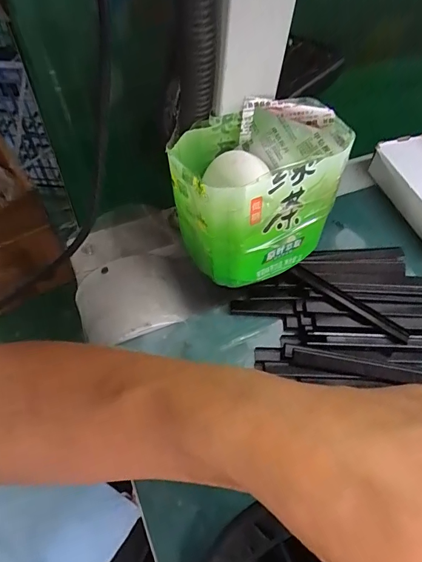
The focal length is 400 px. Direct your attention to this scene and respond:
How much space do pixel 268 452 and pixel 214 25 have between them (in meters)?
0.211

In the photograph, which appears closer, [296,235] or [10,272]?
[296,235]

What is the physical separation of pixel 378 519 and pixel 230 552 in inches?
4.42

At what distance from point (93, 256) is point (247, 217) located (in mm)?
162

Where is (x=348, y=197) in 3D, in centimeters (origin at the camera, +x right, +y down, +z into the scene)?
(13.9, -8.4, 40.2)

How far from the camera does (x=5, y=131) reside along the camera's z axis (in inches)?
61.29

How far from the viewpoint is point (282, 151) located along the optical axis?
25.5 cm

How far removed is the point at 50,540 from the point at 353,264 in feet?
1.183

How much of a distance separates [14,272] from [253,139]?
95.5 cm

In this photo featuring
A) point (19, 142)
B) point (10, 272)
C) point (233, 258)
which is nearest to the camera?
point (233, 258)

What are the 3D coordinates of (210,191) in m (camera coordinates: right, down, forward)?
(0.000, -0.050, 0.223)

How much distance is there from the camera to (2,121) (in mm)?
1485

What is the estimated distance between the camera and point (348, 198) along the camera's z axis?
40.1 cm

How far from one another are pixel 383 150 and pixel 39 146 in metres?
1.504

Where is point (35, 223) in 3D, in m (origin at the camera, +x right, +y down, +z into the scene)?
(-0.425, -0.139, 0.965)

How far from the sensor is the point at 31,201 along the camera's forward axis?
962 millimetres

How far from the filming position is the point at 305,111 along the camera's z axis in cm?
25.2

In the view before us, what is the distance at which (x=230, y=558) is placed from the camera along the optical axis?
0.632ft

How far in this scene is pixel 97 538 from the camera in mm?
364

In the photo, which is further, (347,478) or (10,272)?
(10,272)

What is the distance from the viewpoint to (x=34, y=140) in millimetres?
1527

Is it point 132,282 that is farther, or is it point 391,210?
point 391,210

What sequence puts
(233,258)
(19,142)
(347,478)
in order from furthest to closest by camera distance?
(19,142), (233,258), (347,478)
